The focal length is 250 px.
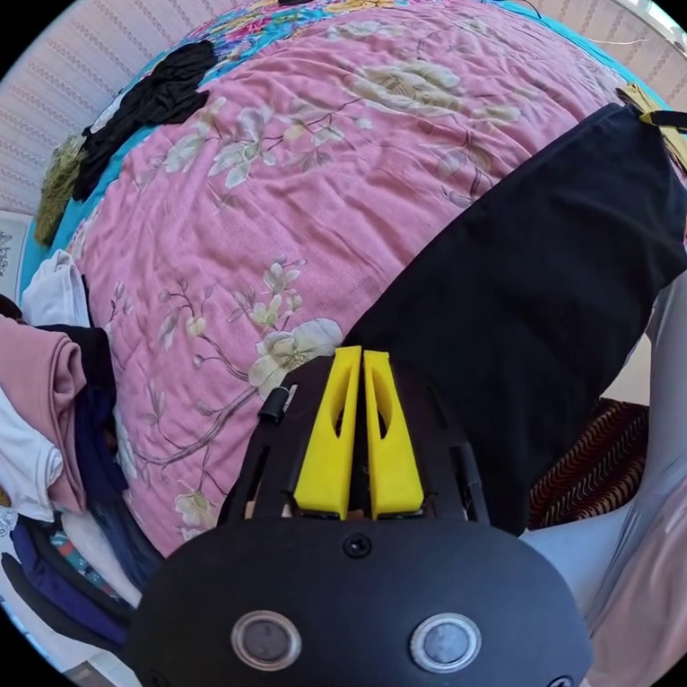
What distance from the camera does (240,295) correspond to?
25.3 cm

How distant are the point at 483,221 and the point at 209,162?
0.38 m

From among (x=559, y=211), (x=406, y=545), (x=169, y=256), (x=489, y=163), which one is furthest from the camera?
(x=169, y=256)

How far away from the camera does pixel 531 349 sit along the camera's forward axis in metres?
0.18

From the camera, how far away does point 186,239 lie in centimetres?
27.9

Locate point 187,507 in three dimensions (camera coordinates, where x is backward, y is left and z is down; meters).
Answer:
(-0.249, 0.205, 0.205)

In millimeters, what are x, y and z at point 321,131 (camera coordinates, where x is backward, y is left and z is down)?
(-265, 35, -279)

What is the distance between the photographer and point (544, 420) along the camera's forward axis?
182 millimetres

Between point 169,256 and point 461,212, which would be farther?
point 169,256

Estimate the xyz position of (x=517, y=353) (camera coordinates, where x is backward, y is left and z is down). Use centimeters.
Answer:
(-18.4, -14.8, 0.8)

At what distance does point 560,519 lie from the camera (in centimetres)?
27.5

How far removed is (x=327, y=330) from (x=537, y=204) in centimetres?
24.6

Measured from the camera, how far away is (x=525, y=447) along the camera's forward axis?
181 millimetres

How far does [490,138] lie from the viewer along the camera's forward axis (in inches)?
8.20

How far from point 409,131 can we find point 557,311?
273 millimetres

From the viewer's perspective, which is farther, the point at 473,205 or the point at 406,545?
the point at 473,205

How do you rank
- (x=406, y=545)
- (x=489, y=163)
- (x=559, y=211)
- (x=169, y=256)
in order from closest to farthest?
(x=406, y=545) < (x=559, y=211) < (x=489, y=163) < (x=169, y=256)

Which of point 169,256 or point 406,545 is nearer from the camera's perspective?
point 406,545

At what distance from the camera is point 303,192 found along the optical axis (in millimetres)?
258

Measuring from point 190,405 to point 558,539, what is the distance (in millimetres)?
521

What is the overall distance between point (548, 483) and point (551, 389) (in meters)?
0.37

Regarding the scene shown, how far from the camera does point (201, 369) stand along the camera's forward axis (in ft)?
0.83

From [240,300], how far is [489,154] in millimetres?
323
